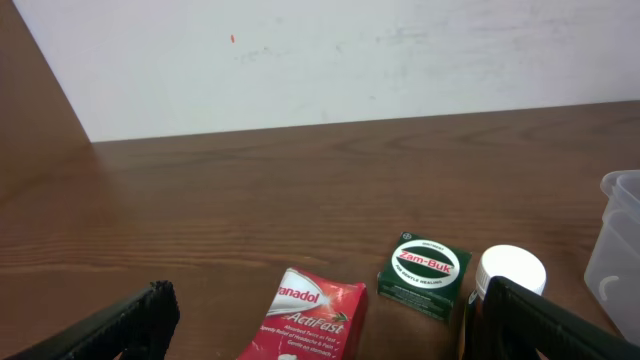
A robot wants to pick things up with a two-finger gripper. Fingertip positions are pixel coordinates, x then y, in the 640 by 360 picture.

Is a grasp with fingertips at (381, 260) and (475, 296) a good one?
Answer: Yes

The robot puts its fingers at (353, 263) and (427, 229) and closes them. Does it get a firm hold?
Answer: No

